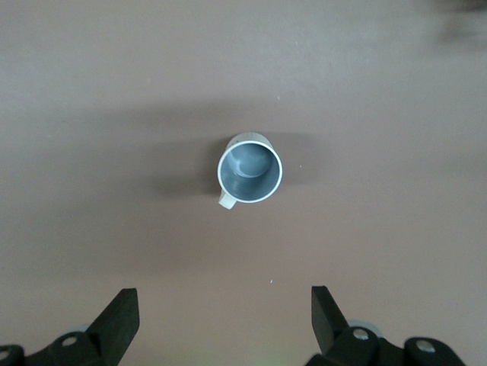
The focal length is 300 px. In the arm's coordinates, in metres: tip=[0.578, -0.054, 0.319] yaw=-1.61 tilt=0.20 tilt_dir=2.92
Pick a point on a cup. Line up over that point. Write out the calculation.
Cup: at (249, 171)
Spot straight below the gripper: (243, 159)
Gap right in the picture ≈ 0.009 m
Gap up in the picture ≈ -0.020 m
Picture right, in the arm's axes = (cos(yaw), sin(yaw)) = (cos(-1.61), sin(-1.61)) = (-0.039, -0.999)
Picture up, in the arm's axes = (-sin(yaw), cos(yaw)) = (0.999, -0.039)
Move = gap right · picture right + gap up · picture up = 0.009 · (-0.039, -0.999) + (-0.020) · (0.999, -0.039) = (-0.020, -0.008) m
Target = tip + move = (0.578, -0.054) + (-0.020, -0.008) = (0.558, -0.062) m
Distance to move = √((-0.020)² + (-0.008)²) = 0.022 m
Lined up before moving (within 0.02 m)? 0.022 ≥ 0.02, so no
